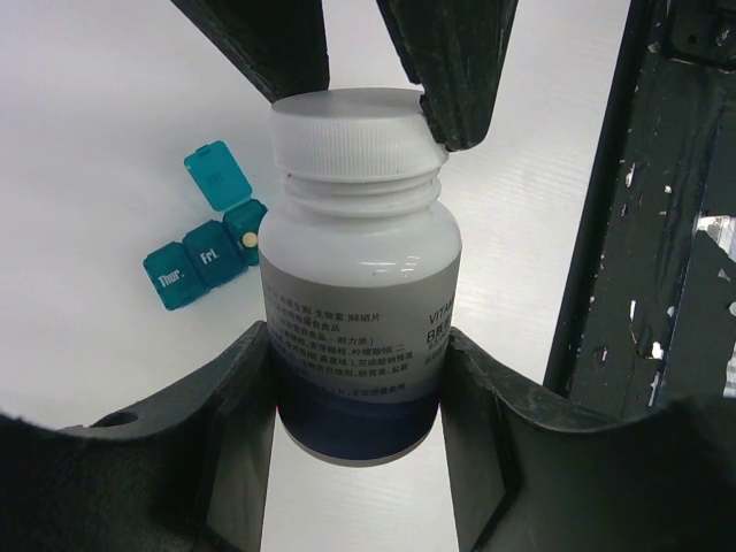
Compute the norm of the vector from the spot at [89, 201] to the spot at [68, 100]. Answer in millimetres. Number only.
72
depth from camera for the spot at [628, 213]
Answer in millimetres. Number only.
315
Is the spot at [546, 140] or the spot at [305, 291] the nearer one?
spot at [305, 291]
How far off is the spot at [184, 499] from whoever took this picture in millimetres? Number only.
68
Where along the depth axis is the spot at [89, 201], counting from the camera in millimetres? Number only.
309
